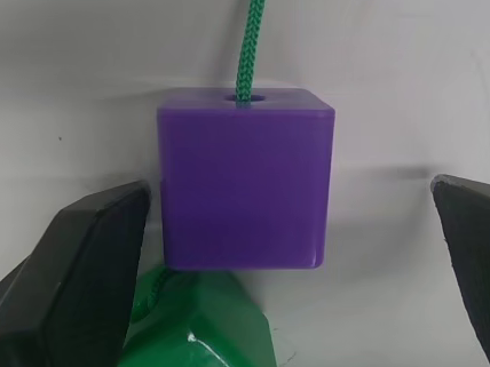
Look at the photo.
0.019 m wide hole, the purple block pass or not No
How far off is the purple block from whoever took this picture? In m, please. 0.080 m
